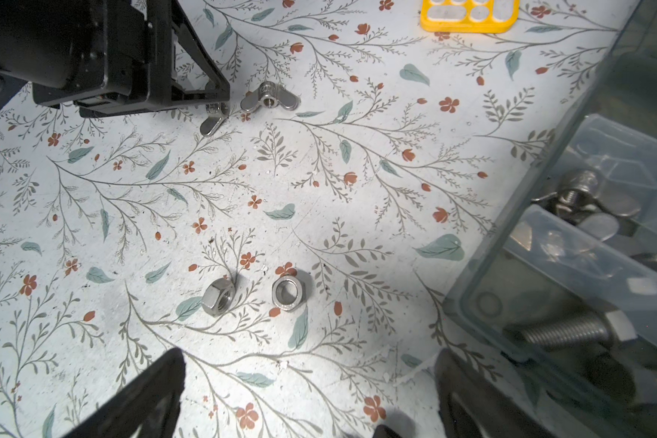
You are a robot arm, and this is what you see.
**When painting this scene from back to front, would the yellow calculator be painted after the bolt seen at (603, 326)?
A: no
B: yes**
A: no

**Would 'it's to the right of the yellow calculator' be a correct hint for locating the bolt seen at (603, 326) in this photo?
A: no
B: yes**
B: yes

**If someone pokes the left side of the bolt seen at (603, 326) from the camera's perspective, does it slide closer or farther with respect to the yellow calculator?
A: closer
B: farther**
B: farther

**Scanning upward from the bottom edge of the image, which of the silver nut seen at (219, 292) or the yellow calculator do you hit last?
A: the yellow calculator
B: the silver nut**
A: the yellow calculator

